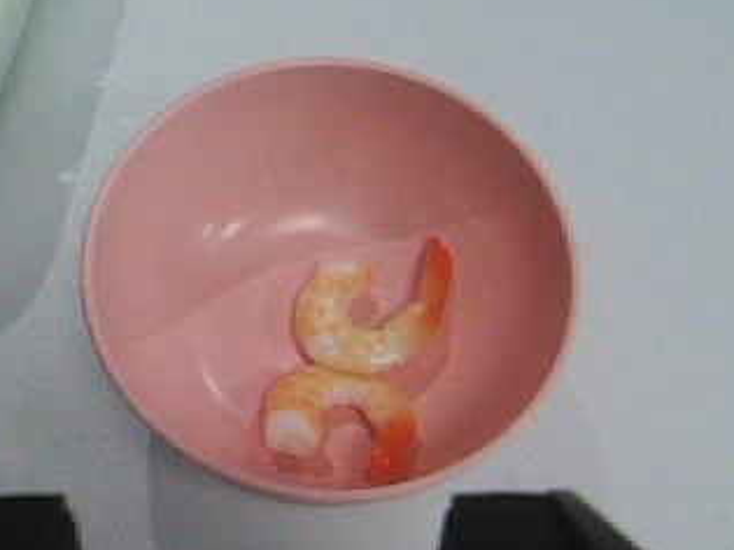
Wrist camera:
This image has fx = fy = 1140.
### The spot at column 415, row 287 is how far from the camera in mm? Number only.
356

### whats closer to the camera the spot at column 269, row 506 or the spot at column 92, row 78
spot at column 269, row 506

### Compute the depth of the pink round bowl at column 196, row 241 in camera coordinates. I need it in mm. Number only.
348

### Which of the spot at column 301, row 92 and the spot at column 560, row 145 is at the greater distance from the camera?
spot at column 560, row 145

